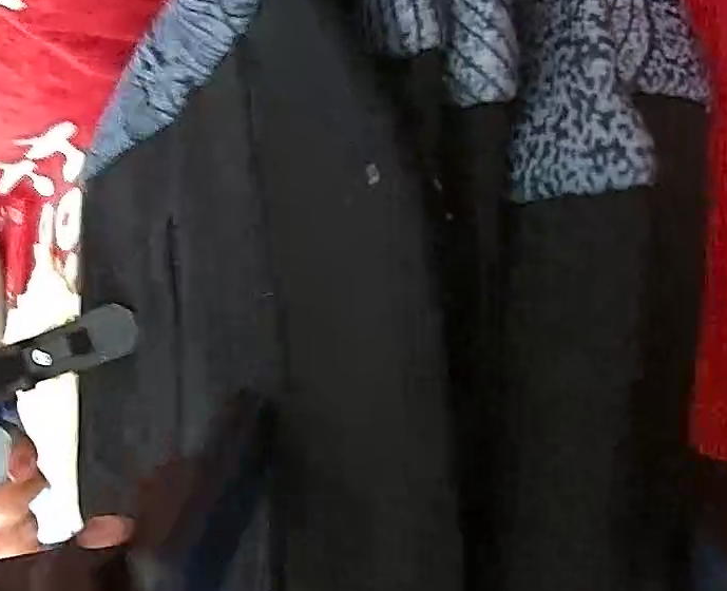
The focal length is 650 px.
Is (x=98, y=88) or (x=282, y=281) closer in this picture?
(x=282, y=281)

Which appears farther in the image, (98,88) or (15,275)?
(15,275)

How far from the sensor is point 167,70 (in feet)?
0.513

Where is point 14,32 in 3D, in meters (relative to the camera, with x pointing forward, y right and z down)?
(0.341, -0.226, -0.157)

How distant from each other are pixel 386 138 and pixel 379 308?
0.87 inches

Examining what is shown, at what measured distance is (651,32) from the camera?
0.086m

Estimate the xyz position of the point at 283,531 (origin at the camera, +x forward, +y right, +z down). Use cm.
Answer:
(11.3, -1.5, 4.3)

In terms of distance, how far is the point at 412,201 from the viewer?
8.0cm

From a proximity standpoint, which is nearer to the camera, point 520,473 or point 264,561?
point 520,473

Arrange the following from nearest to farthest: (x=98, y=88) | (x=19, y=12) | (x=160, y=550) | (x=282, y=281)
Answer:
(x=160, y=550), (x=282, y=281), (x=19, y=12), (x=98, y=88)

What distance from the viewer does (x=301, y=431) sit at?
107mm

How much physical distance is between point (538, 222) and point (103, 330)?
19.8 cm

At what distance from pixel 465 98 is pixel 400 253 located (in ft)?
0.073

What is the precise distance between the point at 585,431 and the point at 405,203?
3.9cm

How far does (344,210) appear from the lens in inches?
3.48

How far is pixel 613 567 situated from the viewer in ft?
0.272

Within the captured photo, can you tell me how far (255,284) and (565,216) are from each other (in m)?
0.059

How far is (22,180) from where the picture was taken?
846 mm

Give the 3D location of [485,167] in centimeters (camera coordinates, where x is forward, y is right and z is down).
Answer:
(8.5, 1.6, -1.7)

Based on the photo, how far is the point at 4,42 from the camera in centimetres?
35.7

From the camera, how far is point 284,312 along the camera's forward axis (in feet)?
0.356

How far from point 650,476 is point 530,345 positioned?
0.090 feet

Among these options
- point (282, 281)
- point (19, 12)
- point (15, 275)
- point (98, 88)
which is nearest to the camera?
point (282, 281)
